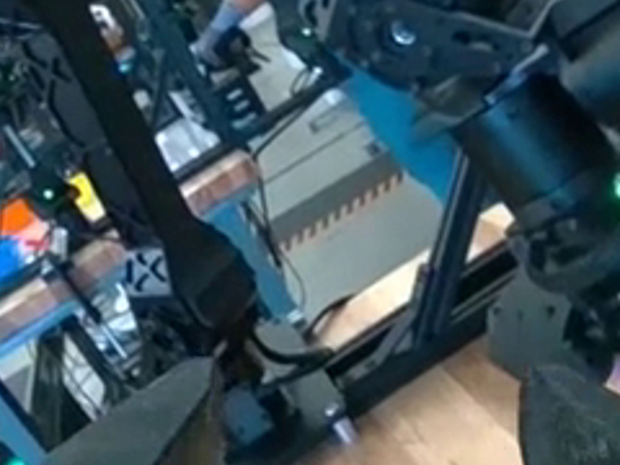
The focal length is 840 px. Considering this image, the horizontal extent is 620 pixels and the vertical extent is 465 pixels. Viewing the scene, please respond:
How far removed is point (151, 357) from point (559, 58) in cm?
34.5

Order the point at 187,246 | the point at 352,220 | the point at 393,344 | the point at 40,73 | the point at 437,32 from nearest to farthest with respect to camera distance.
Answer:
the point at 437,32 < the point at 40,73 < the point at 187,246 < the point at 393,344 < the point at 352,220

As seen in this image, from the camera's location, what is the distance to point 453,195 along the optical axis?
575mm

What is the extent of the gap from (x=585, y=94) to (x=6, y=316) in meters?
1.399

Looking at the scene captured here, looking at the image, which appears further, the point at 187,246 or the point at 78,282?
the point at 78,282

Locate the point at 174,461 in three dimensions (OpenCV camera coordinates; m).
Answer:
(-0.013, 0.021, 0.078)

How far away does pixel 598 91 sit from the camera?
34.3 centimetres

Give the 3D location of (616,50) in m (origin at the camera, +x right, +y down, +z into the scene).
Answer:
(0.121, -0.072, 0.334)

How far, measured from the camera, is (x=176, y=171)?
170.4 cm

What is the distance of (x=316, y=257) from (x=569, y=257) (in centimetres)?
299.3

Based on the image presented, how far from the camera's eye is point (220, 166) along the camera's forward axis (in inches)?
66.14

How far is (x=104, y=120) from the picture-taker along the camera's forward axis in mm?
514

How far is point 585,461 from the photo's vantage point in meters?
0.085

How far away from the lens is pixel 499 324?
39.2 centimetres

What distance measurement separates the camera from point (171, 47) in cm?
182.1

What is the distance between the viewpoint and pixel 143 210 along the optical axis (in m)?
0.533

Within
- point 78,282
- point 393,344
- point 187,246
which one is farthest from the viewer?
point 78,282

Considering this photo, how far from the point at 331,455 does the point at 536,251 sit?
25.4 centimetres

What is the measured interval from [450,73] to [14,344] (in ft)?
4.546

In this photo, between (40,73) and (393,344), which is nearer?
(40,73)

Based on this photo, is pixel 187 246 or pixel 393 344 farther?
pixel 393 344

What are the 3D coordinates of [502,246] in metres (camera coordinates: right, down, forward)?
(0.152, 0.012, 0.665)

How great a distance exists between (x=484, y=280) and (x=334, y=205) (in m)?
3.076
